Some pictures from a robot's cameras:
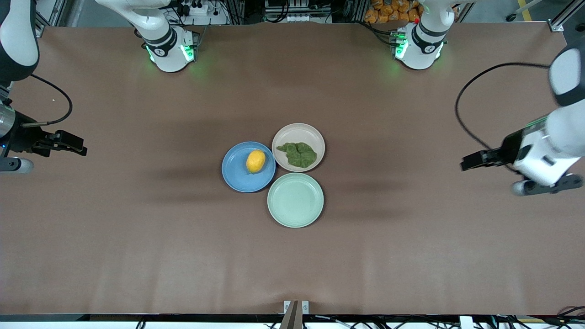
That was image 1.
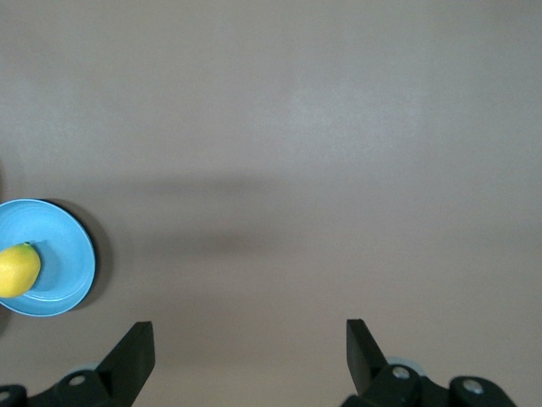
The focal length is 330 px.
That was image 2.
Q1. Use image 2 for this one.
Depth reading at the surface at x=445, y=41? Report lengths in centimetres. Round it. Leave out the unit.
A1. 47

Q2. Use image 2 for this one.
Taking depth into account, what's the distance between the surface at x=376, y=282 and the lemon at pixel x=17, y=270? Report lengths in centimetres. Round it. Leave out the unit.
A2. 55

